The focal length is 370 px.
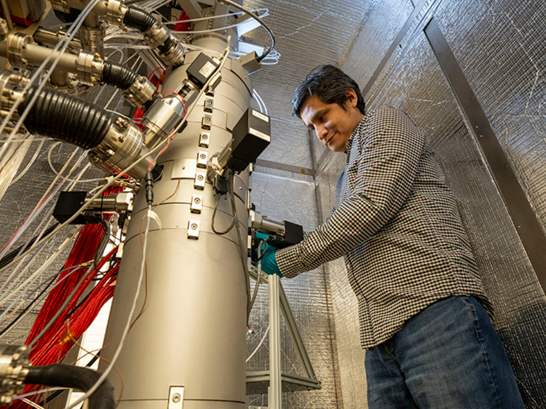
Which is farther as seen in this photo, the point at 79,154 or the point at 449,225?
the point at 79,154

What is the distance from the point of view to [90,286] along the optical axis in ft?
3.60

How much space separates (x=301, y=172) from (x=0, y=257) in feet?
5.25

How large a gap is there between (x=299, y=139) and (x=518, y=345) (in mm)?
1597

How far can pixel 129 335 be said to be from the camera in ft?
2.18

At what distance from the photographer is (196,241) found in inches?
30.1

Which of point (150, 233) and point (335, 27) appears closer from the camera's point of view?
point (150, 233)

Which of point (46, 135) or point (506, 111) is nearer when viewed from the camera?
point (46, 135)

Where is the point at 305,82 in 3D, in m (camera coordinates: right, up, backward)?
(0.12, 0.43, -1.29)

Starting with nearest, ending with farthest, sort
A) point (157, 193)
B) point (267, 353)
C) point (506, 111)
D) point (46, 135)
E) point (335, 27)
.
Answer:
point (46, 135), point (157, 193), point (506, 111), point (267, 353), point (335, 27)

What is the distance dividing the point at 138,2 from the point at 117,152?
1.90 ft

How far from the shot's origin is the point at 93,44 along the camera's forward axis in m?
0.86

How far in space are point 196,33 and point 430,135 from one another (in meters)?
0.88

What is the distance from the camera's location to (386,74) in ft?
5.26

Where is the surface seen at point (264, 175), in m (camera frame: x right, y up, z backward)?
(-0.05, 0.16, -2.02)

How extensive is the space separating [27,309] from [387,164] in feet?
2.83

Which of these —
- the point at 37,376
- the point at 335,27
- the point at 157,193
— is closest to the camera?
the point at 37,376

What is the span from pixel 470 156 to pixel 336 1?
1.18m

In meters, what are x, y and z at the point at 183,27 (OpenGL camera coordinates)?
(-0.33, 0.65, -1.36)

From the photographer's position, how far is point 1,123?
0.53m

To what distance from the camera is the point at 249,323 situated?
5.22ft

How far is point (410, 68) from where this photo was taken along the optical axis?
56.4 inches

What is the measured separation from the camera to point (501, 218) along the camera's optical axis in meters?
0.99
